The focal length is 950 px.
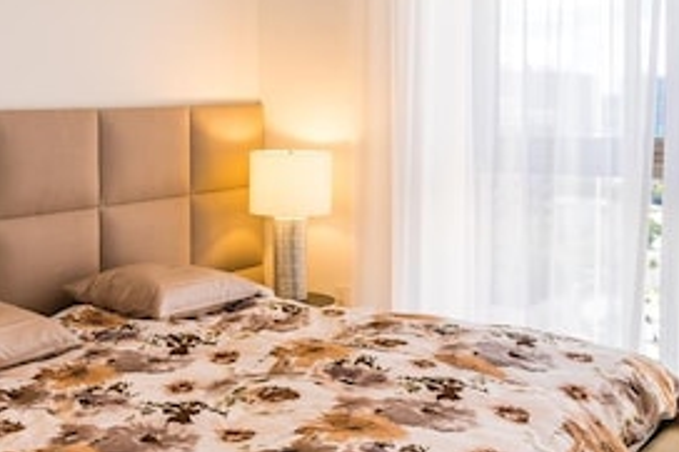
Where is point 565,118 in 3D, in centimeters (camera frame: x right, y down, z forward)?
(89, -43, 388)

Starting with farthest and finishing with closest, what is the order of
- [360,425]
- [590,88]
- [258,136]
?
[258,136] → [590,88] → [360,425]

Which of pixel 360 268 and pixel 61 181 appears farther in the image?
pixel 360 268

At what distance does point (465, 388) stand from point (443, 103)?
186 cm

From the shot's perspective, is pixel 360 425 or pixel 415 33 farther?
pixel 415 33

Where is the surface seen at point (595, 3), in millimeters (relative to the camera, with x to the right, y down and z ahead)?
(981, -864, 3765)

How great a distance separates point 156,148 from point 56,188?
1.83 feet

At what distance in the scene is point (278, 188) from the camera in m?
4.02

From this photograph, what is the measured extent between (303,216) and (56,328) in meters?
1.42

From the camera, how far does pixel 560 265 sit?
396 centimetres

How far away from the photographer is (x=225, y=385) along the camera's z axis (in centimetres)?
262

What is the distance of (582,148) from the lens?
3.86 m

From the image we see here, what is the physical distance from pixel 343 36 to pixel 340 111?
342 mm

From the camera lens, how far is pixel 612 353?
10.1 feet

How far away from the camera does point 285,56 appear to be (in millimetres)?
4480

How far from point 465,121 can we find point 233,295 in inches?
51.5

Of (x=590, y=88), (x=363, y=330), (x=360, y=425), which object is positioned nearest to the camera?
(x=360, y=425)

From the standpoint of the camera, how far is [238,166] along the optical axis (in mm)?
4341

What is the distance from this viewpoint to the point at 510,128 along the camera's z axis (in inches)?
158

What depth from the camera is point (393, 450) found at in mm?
2128

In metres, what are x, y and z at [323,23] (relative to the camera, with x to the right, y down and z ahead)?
(-0.08, -0.94, 4.37)

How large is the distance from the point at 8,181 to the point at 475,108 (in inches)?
76.8
